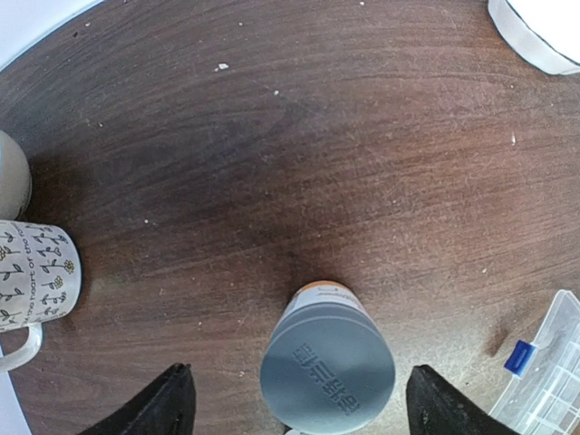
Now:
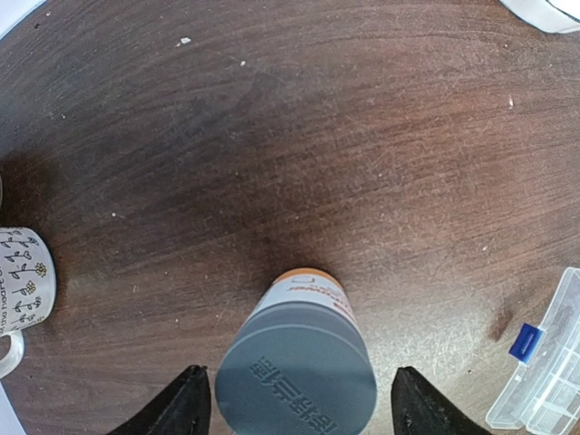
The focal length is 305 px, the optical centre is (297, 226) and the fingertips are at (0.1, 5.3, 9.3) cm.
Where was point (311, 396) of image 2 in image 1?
[341, 378]
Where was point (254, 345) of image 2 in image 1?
[297, 333]
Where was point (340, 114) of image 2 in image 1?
[361, 145]
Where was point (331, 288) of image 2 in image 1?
[352, 296]
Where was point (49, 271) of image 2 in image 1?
[76, 269]
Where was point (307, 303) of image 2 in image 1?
[337, 303]
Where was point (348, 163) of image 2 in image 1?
[366, 189]
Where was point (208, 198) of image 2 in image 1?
[239, 213]
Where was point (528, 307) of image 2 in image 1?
[523, 326]
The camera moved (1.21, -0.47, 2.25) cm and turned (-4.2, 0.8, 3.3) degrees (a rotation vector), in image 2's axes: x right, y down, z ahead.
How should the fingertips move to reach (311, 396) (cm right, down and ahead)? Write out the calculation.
Same point in image 1: (341, 378)
Lens distortion: significant, but it mostly cancels in the depth
With the camera's turn undone = (341, 378) rotated by (4.2, -0.8, -3.3) degrees = (343, 348)
Disparity in y = 348 - 396 = -48 px
Pixels from centre = 348 - 226 = 122 px
Depth = (focal length · move down - pixels from centre · move ahead) / disparity = (305 · (-0.47) - 122 · 2.25) / (-48) = (-143.35 - 274.5) / (-48) = -417.85 / (-48) = 8.7 cm
Right of the camera ≈ 0.4 cm
Down from the camera ≈ 5.4 cm
Offset = (right, down, depth) - fingertips = (0.4, 5.4, 8.7) - (0.1, 5.3, 9.3) = (0.3, 0.1, -0.6) cm
Between the fingers? yes
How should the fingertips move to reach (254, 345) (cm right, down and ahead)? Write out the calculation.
Same point in image 1: (297, 333)
Lens distortion: too large to triangulate
Estimated depth ≈ 8.4 cm
Right of the camera ≈ -1.3 cm
Down from the camera ≈ 3.5 cm
Offset = (right, down, depth) - fingertips = (-1.3, 3.5, 8.4) - (0.1, 5.3, 9.3) = (-1.4, -1.8, -0.9) cm
Between the fingers? no
